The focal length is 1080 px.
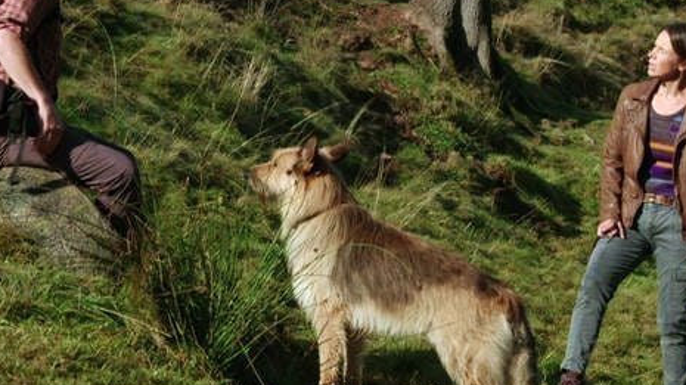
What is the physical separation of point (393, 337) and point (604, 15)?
1205 centimetres

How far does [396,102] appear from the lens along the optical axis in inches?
452

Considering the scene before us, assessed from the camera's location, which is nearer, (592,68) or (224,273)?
(224,273)

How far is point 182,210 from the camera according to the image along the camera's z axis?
251 inches

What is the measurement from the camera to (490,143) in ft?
38.3

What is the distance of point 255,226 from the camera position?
7.65 metres

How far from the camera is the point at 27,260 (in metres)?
6.04

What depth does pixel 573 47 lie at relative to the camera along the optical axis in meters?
15.2

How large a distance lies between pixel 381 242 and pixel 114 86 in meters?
4.00

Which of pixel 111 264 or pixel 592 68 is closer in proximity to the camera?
pixel 111 264

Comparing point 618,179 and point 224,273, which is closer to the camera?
point 224,273

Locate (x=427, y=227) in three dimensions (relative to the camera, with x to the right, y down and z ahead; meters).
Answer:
(0.73, 0.31, 9.32)

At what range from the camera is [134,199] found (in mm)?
5946

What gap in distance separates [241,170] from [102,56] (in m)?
1.77

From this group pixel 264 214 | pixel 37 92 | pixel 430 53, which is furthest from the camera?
pixel 430 53

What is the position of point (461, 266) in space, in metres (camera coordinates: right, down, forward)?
(0.62, 0.39, 5.62)

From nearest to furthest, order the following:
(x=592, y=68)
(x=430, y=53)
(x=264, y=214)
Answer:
(x=264, y=214)
(x=430, y=53)
(x=592, y=68)

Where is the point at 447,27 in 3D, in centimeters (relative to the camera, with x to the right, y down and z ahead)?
(124, -195, 1267)

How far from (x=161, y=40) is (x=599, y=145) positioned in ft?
17.8

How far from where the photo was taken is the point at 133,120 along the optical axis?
8.70 meters

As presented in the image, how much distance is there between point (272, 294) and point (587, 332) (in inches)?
80.5

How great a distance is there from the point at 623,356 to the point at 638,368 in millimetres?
213

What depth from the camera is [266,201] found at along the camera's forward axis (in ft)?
21.3
